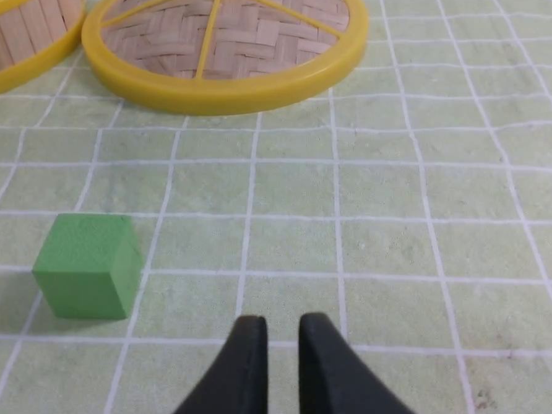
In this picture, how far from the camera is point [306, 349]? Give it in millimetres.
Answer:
103 millimetres
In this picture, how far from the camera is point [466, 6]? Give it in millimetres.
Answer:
491 millimetres
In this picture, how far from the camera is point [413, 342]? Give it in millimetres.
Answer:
249 millimetres
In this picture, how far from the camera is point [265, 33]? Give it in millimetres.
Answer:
401 millimetres
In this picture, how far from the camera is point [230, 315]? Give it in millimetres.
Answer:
260 millimetres
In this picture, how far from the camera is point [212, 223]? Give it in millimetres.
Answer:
303 millimetres
